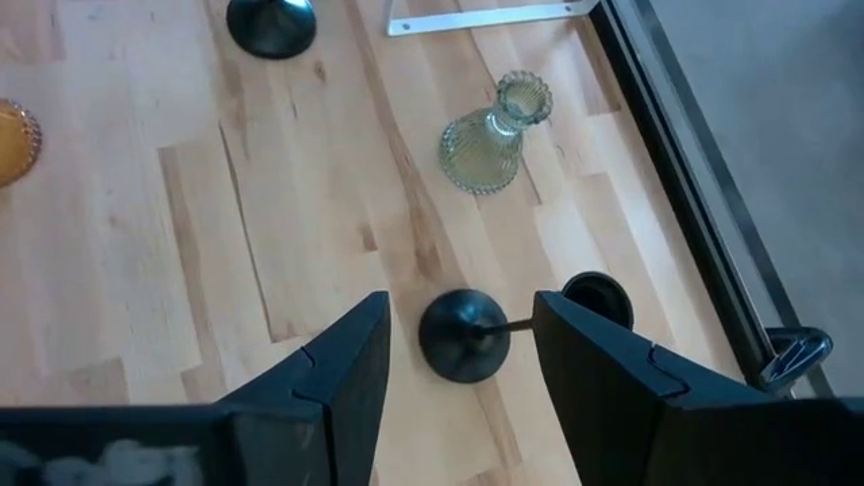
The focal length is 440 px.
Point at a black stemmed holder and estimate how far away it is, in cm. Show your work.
Location: (272, 24)
Opposite edges: (228, 29), (315, 29)
Size in the image = 315 − 228 = 87 px
True size ≈ 6.6 cm
Distance from the camera = focal length × true size ÷ size in the image = 440 × 6.6 ÷ 87 = 33.4 cm
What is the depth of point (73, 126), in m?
0.30
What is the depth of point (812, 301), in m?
1.49
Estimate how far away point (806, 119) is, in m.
1.72
